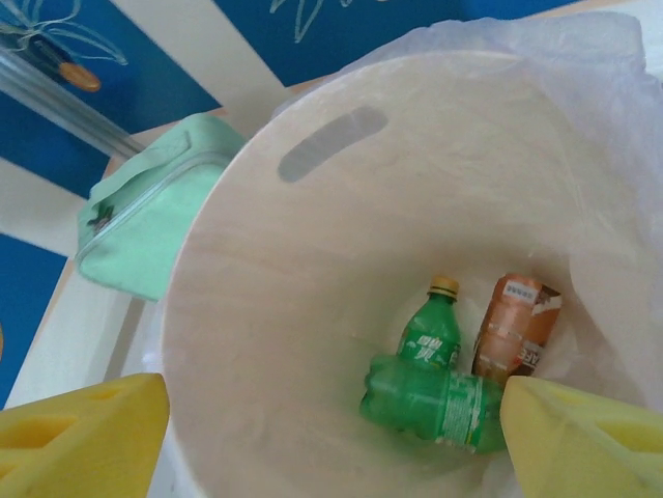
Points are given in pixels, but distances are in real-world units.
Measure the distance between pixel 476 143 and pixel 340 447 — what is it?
0.24 m

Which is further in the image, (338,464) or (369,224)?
(369,224)

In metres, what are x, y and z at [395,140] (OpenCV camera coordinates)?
(0.047, -0.078, 0.292)

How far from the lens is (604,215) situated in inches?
7.34

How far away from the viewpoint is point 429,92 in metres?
0.24

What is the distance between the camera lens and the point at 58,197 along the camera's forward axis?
69.4 cm

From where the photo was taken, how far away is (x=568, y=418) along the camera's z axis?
71 mm

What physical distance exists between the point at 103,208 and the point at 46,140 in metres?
0.32

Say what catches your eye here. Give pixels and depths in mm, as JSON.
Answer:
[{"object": "yellow-capped green bottle", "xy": [430, 336], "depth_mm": 398}, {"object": "orange-labelled bottle", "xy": [513, 327], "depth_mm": 365}]

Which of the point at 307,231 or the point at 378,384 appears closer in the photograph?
the point at 307,231

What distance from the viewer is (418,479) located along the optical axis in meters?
0.32

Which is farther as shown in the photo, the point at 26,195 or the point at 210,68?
the point at 26,195

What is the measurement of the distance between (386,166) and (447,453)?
10.38 inches

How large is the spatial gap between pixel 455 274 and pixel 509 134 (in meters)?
0.21

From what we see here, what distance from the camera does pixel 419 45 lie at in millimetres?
224

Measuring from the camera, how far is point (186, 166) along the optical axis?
1.466 feet

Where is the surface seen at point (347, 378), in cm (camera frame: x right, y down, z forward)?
(1.7, 12.2, 38.5)

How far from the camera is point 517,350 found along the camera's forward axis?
363 millimetres
